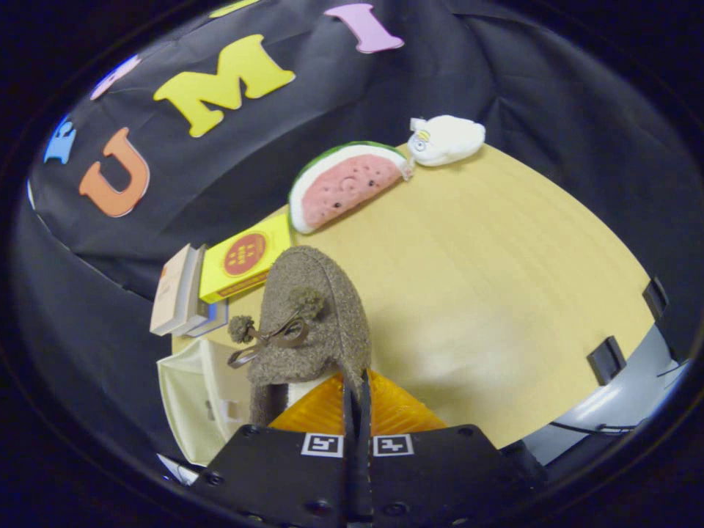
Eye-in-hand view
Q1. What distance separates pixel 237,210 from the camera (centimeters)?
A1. 72.0 cm.

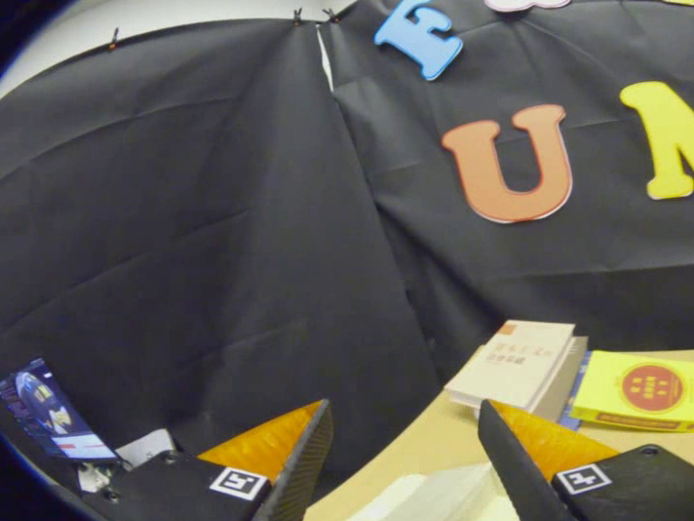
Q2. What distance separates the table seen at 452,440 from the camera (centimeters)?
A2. 50.7 cm.

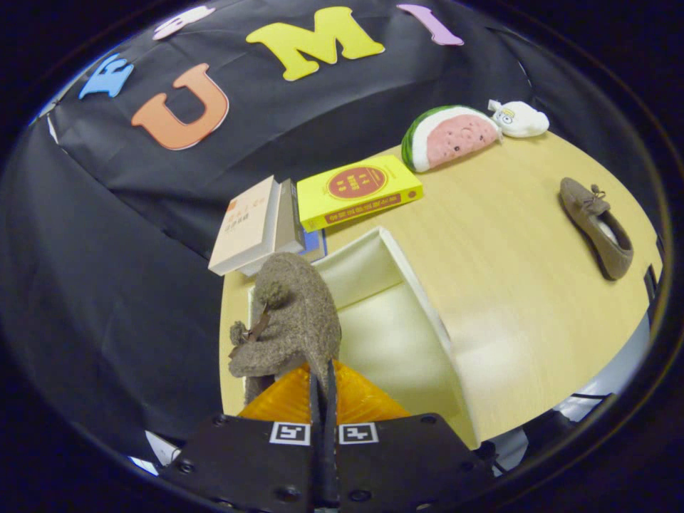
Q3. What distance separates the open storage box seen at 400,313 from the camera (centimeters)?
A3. 34.4 cm.

